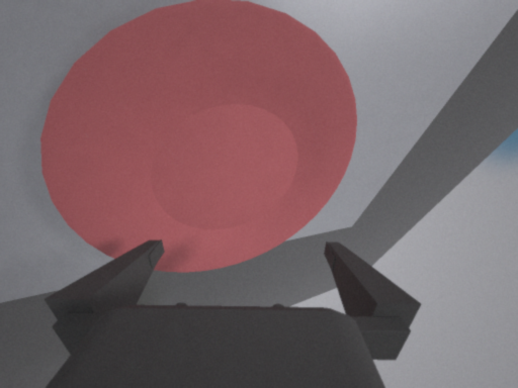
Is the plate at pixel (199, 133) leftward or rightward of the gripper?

Left

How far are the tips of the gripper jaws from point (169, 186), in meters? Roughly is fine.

0.08m

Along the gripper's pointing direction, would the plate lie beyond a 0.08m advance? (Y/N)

N

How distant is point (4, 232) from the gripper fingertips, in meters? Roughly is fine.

0.17m

